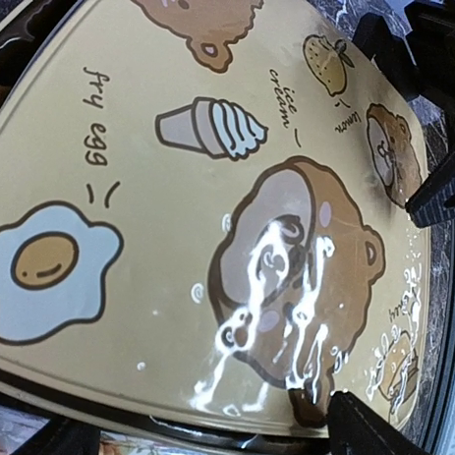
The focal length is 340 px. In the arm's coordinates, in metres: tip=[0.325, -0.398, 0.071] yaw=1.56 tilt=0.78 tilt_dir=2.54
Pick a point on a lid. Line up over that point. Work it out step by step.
Lid: at (179, 240)
Going straight down, the gripper lands at: (215, 415)
Gap right in the picture ≈ -0.016 m
Gap up in the picture ≈ 0.051 m
Picture right, in the arm's axes = (cos(yaw), sin(yaw)) = (cos(1.56), sin(1.56)) = (0.011, 1.000)
Picture up, in the arm's axes = (-sin(yaw), cos(yaw)) = (-1.000, 0.011)
Move = gap right × picture right + gap up × picture up = -0.016 × (0.011, 1.000) + 0.051 × (-1.000, 0.011) = (-0.051, -0.015) m
New position = tip + move = (0.325, -0.398) + (-0.051, -0.015) = (0.274, -0.413) m
Distance to move = √((-0.051)² + (-0.015)²) = 0.053 m
Lined up already (within 0.02 m)? 0.053 ≥ 0.02, so no
